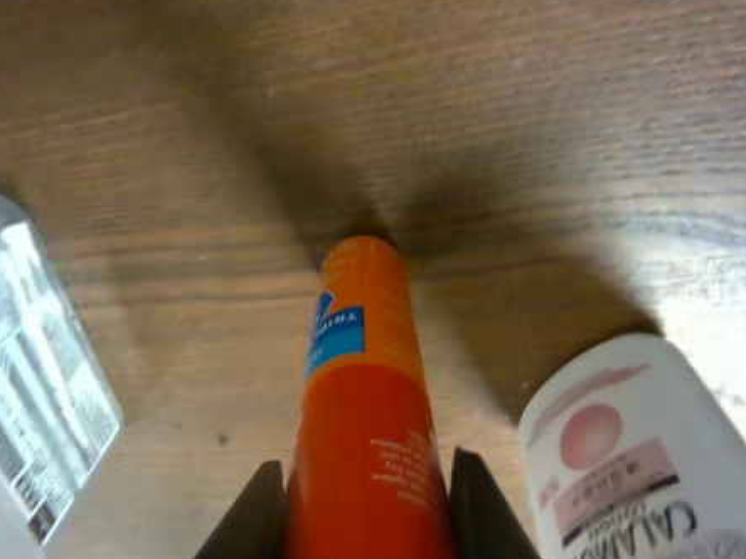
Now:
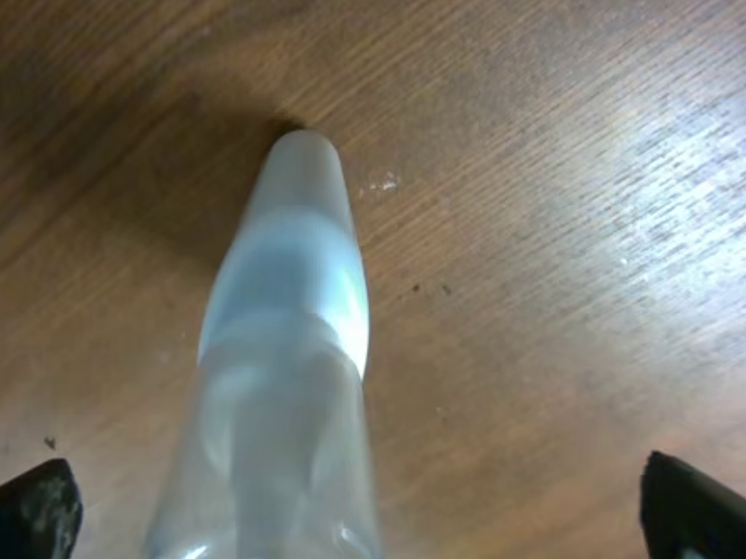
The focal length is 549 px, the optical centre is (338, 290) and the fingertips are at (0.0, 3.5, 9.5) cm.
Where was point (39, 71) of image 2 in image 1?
[475, 170]
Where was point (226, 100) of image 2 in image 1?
[613, 275]
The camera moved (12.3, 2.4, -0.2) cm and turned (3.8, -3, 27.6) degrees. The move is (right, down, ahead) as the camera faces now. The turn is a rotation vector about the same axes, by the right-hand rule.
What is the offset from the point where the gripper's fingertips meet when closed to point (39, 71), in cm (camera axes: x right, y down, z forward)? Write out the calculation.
In image 1: (475, 170)
Lens distortion: small
Without the rotation = (475, 170) rotated by (-3.8, 3, -27.6) degrees = (440, 149)
Shift in x = 440 - 39 = 401 px
Pixels from centre = 440 - 338 = 102 px
Depth = (focal length · move right - pixels from centre · move ahead) / shift = (549 · 12.3 - 102 · (-0.2)) / 401 = (6752.7 - (-20.4)) / 401 = 6773.1 / 401 = 16.9 cm
Right of the camera = (x - centre x) · depth / focal length = (39 - 338) · 16.9 / 549 = -9.2 cm
Down from the camera = (y - centre y) · depth / focal length = (71 - 290) · 16.9 / 549 = -6.7 cm
Offset = (right, down, depth) - fingertips = (-9.2, -6.7, 16.9) - (0.0, 3.5, 9.5) = (-9.2, -10.2, 7.4) cm
Between the fingers? no
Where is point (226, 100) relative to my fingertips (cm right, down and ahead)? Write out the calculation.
In image 1: (613, 275)
Lens distortion: small
Without the rotation = (613, 275) rotated by (-3.8, 3, -27.6) degrees = (616, 175)
Shift in x = 616 - 226 = 390 px
Pixels from centre = 616 - 338 = 278 px
Depth = (focal length · move right - pixels from centre · move ahead) / shift = (549 · 12.3 - 278 · (-0.2)) / 390 = (6752.7 - (-55.6)) / 390 = 6808.3 / 390 = 17.5 cm
Right of the camera = (x - centre x) · depth / focal length = (226 - 338) · 17.5 / 549 = -3.6 cm
Down from the camera = (y - centre y) · depth / focal length = (100 - 290) · 17.5 / 549 = -6.1 cm
Offset = (right, down, depth) - fingertips = (-3.6, -6.1, 17.5) - (0.0, 3.5, 9.5) = (-3.6, -9.6, 8.0) cm
Between the fingers? no
